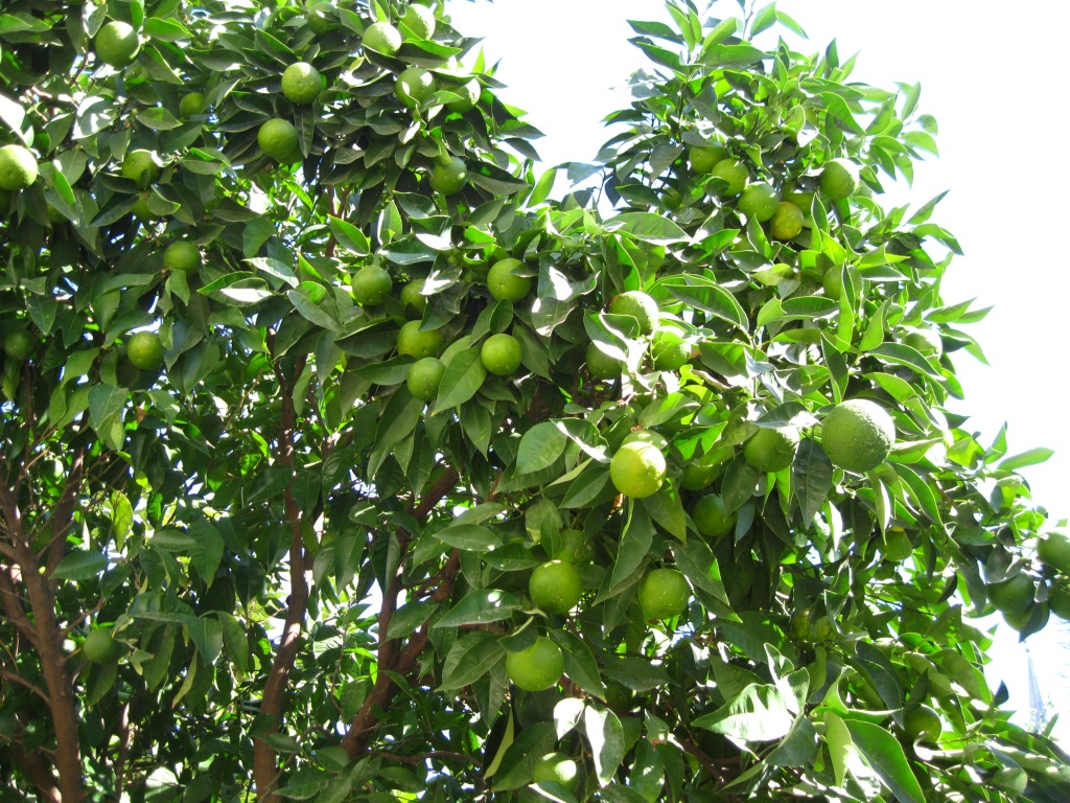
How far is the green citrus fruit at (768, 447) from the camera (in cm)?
159.8
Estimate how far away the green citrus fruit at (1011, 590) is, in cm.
200.2
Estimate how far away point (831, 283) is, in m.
2.02
